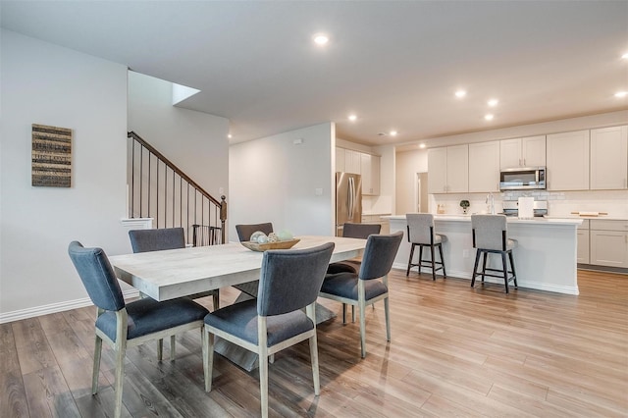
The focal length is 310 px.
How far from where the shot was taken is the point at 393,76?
3.66 meters

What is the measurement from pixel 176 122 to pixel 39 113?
205 centimetres

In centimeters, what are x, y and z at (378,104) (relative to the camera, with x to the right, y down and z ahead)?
(96, -156, 466)

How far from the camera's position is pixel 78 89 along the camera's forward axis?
3.27 metres

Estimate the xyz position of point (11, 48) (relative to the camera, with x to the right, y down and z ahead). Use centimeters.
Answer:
(-281, -149, 290)

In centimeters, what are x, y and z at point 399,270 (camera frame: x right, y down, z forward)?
(140, 100, 507)

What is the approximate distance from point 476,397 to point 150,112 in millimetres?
5159

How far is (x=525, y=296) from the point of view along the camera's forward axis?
3.67m

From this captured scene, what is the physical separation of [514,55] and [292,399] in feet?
12.0

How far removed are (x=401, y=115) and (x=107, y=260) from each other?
15.7 feet

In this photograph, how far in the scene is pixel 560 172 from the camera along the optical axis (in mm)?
5383

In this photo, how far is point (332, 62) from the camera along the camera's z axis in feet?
10.9

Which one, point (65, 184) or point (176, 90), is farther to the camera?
point (176, 90)

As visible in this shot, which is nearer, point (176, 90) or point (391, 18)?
point (391, 18)

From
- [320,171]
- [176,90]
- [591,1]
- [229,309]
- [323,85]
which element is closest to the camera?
[229,309]

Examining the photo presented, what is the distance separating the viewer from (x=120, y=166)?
139 inches

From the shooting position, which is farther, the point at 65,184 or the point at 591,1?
the point at 65,184

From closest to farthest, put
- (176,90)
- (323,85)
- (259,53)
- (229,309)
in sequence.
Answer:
(229,309) < (259,53) < (323,85) < (176,90)

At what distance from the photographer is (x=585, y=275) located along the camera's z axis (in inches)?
187

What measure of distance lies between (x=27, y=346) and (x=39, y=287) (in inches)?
35.9

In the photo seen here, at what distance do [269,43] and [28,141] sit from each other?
248 cm

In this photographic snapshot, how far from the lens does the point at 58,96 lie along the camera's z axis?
3150 millimetres

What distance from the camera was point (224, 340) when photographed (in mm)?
2328
